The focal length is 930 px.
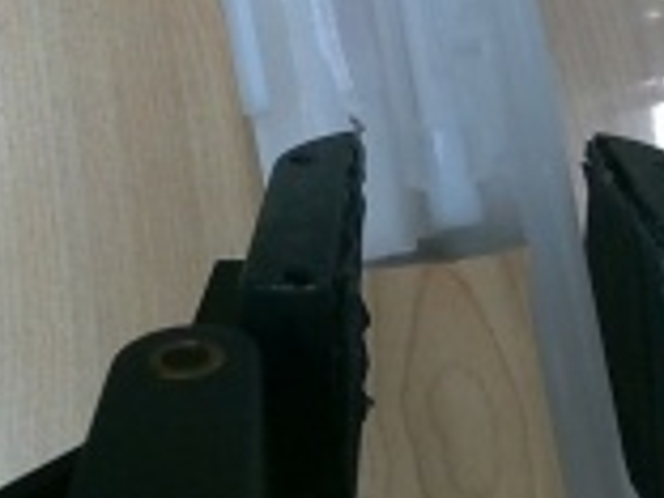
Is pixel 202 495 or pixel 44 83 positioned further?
pixel 44 83

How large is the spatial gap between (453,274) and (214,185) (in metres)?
0.049

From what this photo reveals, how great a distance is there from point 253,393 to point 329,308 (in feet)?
0.034

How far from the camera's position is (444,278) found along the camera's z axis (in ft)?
0.580

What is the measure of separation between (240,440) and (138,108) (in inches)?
5.15

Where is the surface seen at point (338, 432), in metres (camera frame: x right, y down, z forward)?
(0.001, 0.015, 0.080)

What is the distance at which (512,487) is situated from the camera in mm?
176

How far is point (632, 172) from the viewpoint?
0.091 meters

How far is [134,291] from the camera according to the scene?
0.606ft

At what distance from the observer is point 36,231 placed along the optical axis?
0.187m

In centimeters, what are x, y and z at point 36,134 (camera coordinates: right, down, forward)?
(-5.8, -2.3, 18.7)

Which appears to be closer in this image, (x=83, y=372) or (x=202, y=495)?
(x=202, y=495)

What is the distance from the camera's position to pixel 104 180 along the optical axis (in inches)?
7.29

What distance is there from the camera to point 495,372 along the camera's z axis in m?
0.176

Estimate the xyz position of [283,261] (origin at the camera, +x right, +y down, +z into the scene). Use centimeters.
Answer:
(-0.4, 0.1, 7.9)

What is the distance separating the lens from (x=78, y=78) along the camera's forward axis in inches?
7.30

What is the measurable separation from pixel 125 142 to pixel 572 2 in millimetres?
91

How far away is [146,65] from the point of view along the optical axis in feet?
0.602
